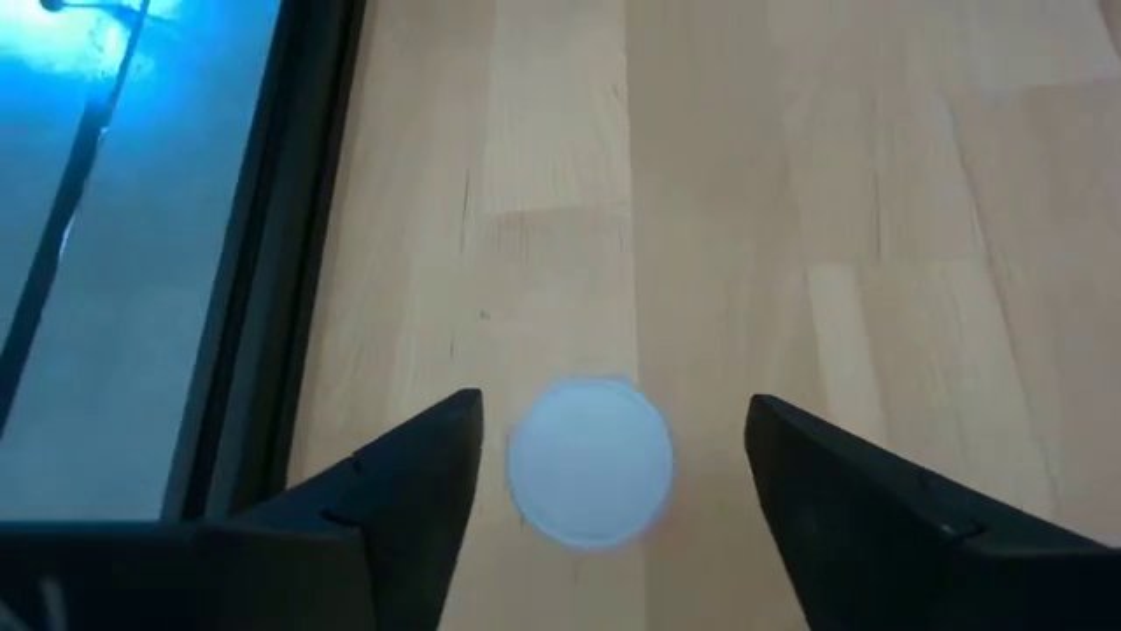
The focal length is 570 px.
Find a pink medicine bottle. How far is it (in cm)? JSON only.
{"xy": [589, 463], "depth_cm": 8.4}
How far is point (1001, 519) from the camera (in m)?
0.061
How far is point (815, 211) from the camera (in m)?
0.159
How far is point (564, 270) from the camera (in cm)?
16.5
